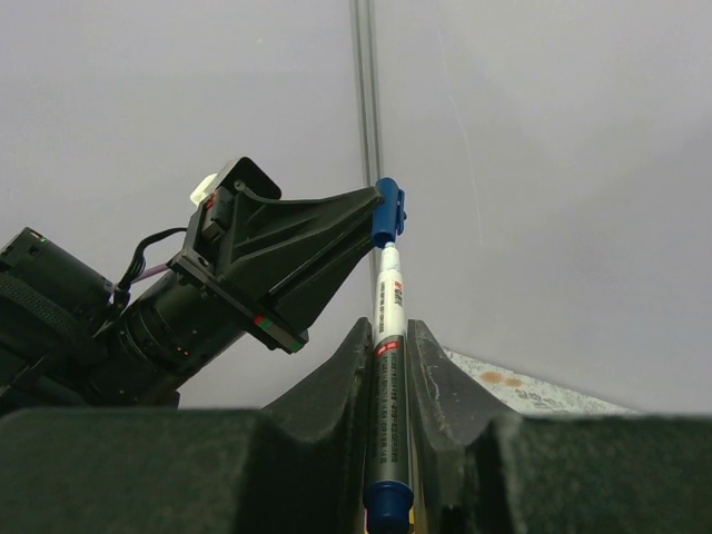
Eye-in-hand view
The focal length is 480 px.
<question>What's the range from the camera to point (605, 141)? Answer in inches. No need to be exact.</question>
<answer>26 inches</answer>
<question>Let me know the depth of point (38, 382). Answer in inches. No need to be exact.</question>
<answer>10 inches</answer>
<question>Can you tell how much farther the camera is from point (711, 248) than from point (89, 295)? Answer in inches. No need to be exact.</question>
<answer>13 inches</answer>
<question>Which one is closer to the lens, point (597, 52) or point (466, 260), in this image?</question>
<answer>Point (597, 52)</answer>
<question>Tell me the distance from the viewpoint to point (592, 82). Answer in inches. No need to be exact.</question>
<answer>25 inches</answer>
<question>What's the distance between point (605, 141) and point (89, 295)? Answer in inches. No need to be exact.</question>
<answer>26 inches</answer>
